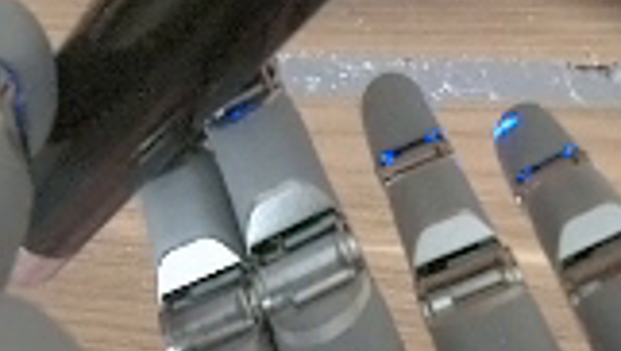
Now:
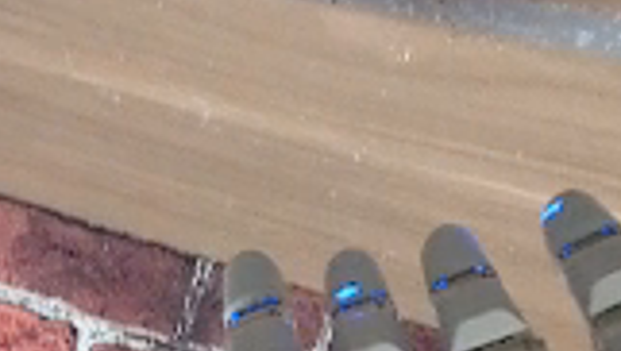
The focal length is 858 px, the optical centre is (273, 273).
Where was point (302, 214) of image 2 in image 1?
[120, 312]
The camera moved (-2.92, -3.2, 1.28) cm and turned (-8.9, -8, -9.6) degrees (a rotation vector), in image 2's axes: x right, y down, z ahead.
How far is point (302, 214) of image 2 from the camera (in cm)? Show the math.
In image 1: (120, 312)
Lens distortion: small
Corrected for the turn = (120, 312) rotated by (8.9, 8, 9.6) degrees = (247, 163)
Shift in x = 247 − 302 = -55 px
Pixels from centre = 247 − 273 = -26 px
Depth = (focal length × move right − pixels from centre × move ahead) / shift = (858 × (-2.92) − (-26) × 1.28) / (-55) = (-2505.36 − (-33.28)) / (-55) = -2472.08 / (-55) = 44.9 cm
